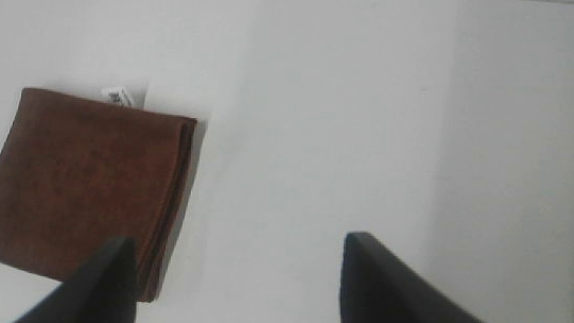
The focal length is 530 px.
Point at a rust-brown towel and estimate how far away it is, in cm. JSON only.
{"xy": [87, 172], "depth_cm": 41.2}
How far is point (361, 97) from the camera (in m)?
0.40
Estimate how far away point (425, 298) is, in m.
0.09
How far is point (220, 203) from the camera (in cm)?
40.1
